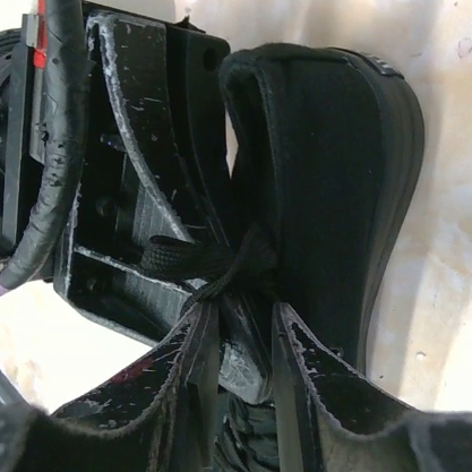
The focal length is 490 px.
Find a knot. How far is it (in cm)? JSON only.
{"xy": [177, 262], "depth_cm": 14.9}
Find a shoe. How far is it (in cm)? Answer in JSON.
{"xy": [320, 103], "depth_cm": 14.5}
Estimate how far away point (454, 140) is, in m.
0.172
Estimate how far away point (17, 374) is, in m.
0.521
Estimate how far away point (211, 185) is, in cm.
16.6
